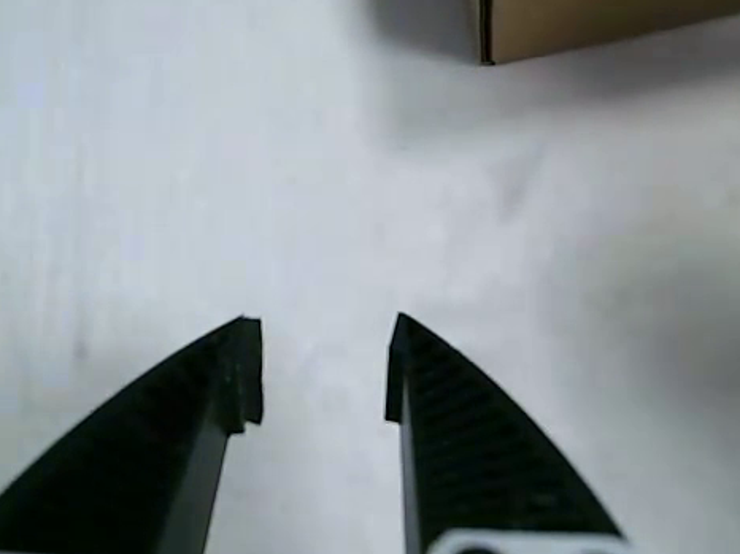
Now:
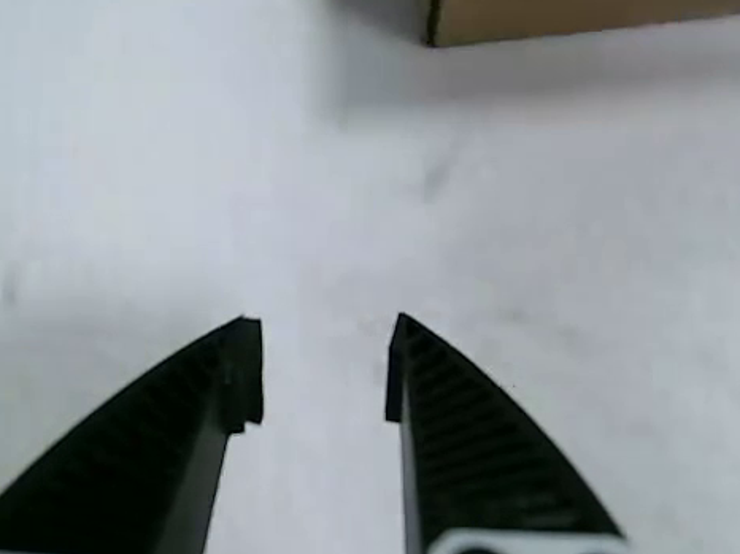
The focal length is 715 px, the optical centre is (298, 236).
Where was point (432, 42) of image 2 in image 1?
[489, 57]
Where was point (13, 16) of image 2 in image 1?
[72, 82]
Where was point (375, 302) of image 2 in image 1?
[451, 331]
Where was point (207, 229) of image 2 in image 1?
[267, 268]
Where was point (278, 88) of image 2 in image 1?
[332, 121]
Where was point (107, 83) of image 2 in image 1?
[162, 135]
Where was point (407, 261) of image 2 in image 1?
[482, 285]
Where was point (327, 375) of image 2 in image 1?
hidden
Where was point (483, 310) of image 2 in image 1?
[574, 332]
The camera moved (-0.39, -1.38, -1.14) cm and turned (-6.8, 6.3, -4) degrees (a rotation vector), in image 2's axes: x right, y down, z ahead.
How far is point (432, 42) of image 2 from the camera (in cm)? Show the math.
Match in image 1: (489, 57)
Lens distortion: small
Without the rotation = (489, 57) rotated by (6.8, -6.3, 4) degrees = (427, -19)
Disparity in y = -19 - 42 = -61 px
Pixels from centre = -19 - 236 = -255 px
Depth = (focal length * move down - pixels from centre * move ahead) / disparity = (715 * (-1.38) - (-255) * (-1.14)) / (-61) = (-986.7 - 290.7) / (-61) = -1277.4 / (-61) = 20.9 cm
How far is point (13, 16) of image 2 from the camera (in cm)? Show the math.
Match in image 1: (72, 82)
Lens distortion: small
Without the rotation = (72, 82) rotated by (6.8, -6.3, 4) degrees = (-12, -38)
Disparity in y = -38 - 16 = -54 px
Pixels from centre = -38 - 236 = -274 px
Depth = (focal length * move down - pixels from centre * move ahead) / disparity = (715 * (-1.38) - (-274) * (-1.14)) / (-54) = (-986.7 - 312.36) / (-54) = -1299.06 / (-54) = 24.1 cm
